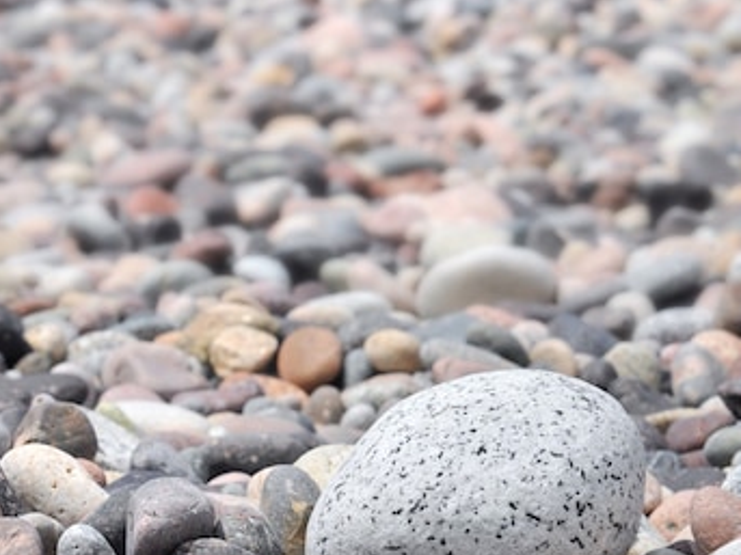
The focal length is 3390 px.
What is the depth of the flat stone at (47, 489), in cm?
125.2
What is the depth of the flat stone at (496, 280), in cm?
156.0
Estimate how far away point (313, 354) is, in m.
1.45
